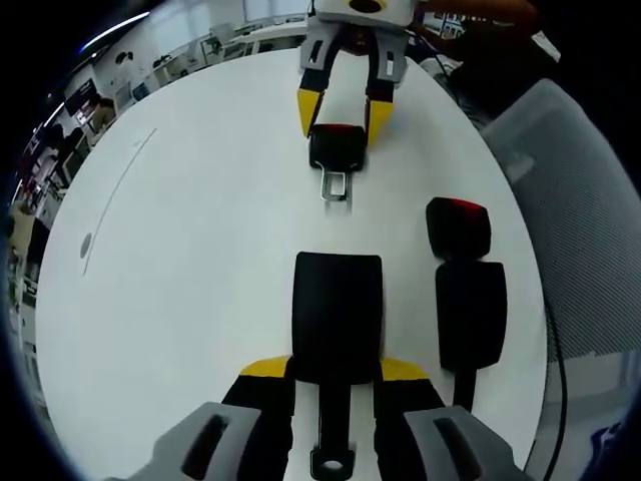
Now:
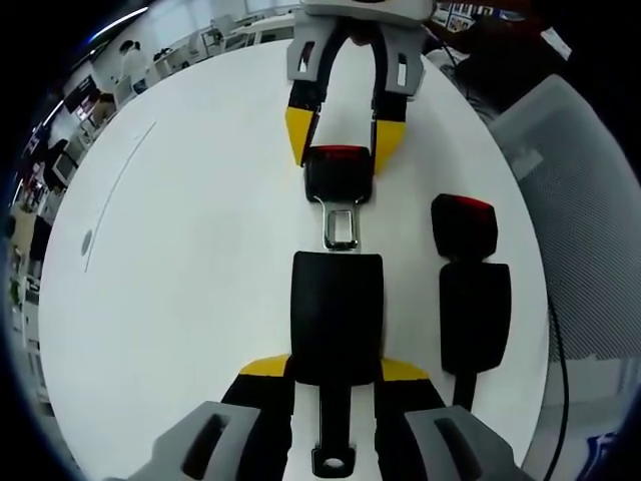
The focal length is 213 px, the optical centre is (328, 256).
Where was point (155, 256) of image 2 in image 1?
[155, 256]
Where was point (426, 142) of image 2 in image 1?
[421, 148]
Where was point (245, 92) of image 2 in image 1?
[245, 98]
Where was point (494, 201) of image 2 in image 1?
[486, 203]
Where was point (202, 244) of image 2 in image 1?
[202, 245]
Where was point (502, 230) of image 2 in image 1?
[495, 231]
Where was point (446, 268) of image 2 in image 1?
[441, 267]
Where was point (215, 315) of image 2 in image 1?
[215, 315]
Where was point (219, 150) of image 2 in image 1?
[219, 154]
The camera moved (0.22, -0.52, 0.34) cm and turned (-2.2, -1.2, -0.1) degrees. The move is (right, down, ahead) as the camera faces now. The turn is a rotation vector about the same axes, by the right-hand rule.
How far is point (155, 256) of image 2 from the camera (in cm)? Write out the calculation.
Same point in image 1: (155, 256)
Lens distortion: too large to triangulate
Estimated depth: about 14.5 cm
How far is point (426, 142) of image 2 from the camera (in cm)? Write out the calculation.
Same point in image 1: (421, 148)
Lens distortion: too large to triangulate
Estimated depth: about 18.6 cm
